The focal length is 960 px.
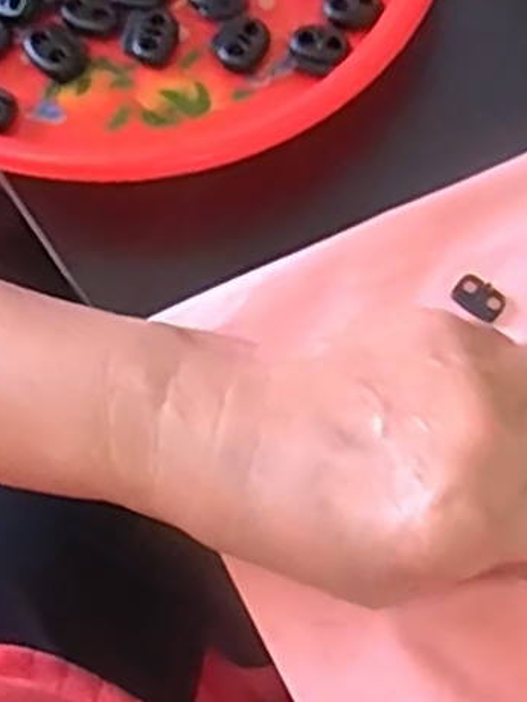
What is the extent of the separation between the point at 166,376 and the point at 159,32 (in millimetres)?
171

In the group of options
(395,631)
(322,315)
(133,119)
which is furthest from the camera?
(133,119)

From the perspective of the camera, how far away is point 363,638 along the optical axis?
289mm

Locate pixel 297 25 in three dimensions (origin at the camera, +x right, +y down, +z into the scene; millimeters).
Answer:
(14, -120, 387)

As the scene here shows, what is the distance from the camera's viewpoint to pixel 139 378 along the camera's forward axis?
0.260 metres

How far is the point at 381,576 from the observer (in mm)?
242

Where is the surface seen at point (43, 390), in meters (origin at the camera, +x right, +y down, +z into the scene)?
(-0.058, 0.011, 0.260)

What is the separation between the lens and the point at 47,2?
15.28 inches

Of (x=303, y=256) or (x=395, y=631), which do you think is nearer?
(x=395, y=631)

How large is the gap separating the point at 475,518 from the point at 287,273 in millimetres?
133

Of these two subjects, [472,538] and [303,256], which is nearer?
[472,538]

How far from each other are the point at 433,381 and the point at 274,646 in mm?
102

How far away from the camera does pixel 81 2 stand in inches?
15.34

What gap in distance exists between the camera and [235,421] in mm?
257

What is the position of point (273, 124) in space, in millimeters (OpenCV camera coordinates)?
(4, -76, 347)

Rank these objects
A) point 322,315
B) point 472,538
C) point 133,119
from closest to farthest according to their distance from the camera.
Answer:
1. point 472,538
2. point 322,315
3. point 133,119

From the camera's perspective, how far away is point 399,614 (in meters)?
0.291

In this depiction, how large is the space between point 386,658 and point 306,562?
0.199ft

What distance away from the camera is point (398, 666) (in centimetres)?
28.5

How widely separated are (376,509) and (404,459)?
1.5 cm

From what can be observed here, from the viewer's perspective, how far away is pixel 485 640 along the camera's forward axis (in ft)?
0.950
